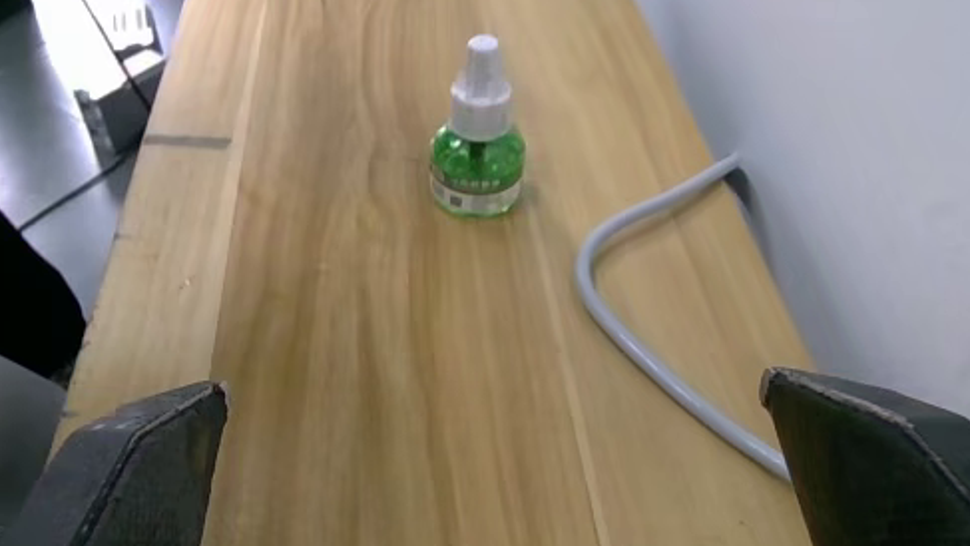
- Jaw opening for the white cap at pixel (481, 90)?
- 0.03 metres
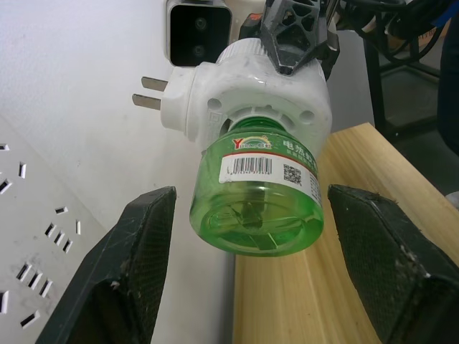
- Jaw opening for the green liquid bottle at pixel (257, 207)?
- 0.04 metres
